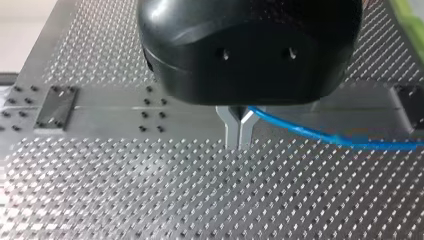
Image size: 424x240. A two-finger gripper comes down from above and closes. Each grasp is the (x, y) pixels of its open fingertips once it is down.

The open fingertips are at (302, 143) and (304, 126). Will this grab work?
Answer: Yes

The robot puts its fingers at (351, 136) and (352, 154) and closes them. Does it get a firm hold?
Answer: No

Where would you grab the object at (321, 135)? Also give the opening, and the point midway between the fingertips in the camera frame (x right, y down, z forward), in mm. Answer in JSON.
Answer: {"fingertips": [[303, 121], [318, 153]], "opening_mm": 64, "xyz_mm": [154, 13, 492]}

